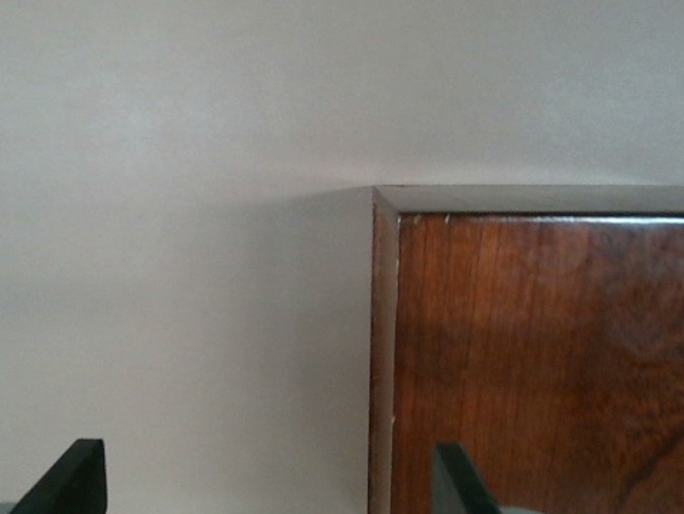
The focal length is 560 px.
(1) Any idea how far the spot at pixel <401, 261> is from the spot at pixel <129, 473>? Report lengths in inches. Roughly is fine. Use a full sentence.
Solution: Measured in 3D, the distance from the spot at pixel <401, 261> to the spot at pixel <129, 473> is 16 in.
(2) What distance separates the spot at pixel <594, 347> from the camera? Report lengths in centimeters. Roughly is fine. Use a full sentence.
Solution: From the lens, the spot at pixel <594, 347> is about 30 cm away.
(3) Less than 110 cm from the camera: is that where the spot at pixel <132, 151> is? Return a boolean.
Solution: True
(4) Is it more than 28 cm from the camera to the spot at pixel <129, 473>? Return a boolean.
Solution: True
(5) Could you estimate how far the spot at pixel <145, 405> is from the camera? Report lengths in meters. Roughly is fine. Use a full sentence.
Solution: From the lens, the spot at pixel <145, 405> is about 0.53 m away.
